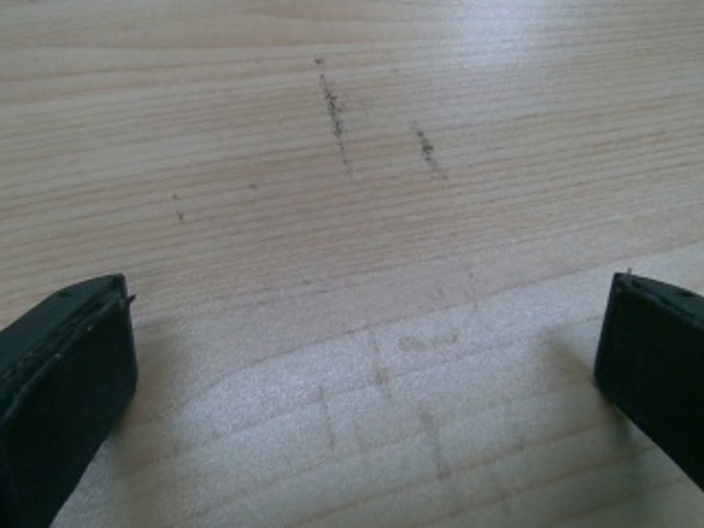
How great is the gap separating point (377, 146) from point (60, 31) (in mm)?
105

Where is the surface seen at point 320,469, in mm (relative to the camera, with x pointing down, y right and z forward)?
(39, -6, 90)

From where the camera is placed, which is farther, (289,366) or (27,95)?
(27,95)

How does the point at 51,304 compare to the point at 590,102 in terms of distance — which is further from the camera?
the point at 590,102

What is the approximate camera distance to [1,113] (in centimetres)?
12.5

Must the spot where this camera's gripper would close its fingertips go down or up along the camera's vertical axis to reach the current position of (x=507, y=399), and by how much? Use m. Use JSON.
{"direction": "down", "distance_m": 0.020}

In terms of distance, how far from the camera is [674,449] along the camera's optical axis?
0.249ft

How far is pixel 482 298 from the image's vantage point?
0.11 metres

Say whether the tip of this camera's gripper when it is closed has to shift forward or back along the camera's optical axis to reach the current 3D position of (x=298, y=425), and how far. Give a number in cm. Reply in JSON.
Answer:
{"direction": "back", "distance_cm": 2.0}

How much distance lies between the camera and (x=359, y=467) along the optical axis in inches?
3.58

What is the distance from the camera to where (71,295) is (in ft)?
0.24

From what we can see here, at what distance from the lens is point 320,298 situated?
106 millimetres

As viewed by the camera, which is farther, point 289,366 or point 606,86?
point 606,86

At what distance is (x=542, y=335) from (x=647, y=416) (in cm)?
2.8

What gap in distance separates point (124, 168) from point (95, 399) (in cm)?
6.9

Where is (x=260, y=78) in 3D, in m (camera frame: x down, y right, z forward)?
(-0.053, -0.026, 0.134)

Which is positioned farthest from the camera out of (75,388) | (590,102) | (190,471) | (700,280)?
(590,102)

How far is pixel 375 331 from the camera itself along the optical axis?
103 millimetres

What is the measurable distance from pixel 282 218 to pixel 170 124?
4.3 centimetres

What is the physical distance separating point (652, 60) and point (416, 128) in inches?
2.96

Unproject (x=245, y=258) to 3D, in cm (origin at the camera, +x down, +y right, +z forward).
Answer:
(-0.1, -2.5, 10.9)

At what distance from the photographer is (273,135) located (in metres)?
0.13

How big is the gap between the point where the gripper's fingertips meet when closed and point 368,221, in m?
0.02

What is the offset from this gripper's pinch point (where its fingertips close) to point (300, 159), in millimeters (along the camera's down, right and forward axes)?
(-34, -14, 8)

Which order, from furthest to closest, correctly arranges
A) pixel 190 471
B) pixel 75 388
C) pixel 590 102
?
1. pixel 590 102
2. pixel 190 471
3. pixel 75 388

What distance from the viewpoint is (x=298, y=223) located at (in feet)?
0.37

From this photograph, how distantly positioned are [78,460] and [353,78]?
0.12 metres
